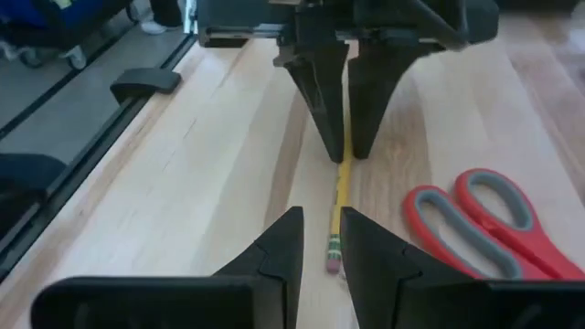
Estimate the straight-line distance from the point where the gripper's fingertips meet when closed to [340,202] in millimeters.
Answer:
77

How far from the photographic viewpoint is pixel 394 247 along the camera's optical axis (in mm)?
72

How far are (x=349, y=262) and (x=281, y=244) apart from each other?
29 mm

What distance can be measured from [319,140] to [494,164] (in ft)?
0.400

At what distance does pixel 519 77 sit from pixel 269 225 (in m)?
0.262

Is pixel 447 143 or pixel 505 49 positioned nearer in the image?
pixel 447 143

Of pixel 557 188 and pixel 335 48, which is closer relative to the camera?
pixel 335 48

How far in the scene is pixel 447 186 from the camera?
19.1cm

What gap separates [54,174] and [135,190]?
0.068m

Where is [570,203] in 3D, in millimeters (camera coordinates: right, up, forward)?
(170, -23, 180)

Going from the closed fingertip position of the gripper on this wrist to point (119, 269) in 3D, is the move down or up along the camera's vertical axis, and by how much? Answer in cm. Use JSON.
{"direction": "down", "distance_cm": 3.9}

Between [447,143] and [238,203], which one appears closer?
[238,203]

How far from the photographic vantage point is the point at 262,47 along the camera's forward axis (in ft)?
1.029

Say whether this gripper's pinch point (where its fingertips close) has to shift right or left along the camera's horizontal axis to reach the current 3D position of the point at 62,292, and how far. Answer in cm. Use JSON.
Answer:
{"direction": "left", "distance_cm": 3.8}

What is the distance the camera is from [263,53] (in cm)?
30.5

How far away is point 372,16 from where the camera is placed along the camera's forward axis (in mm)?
170

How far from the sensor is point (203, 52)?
0.311 metres

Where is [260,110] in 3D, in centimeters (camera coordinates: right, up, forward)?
(-2.7, 4.7, 24.7)

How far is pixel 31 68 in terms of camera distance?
1.815 metres

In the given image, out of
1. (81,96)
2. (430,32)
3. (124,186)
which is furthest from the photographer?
(81,96)

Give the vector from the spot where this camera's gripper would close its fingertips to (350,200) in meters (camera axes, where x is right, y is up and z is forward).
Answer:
(0.026, -0.003, 0.078)

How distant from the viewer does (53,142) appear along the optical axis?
1.377 metres

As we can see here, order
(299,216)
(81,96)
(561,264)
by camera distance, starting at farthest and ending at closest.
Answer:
(81,96) > (561,264) > (299,216)

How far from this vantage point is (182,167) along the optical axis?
209 millimetres

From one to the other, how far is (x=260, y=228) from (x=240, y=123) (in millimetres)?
96

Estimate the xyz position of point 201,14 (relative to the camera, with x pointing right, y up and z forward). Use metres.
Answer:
(-0.042, 0.071, 0.136)

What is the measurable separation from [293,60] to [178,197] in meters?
0.113
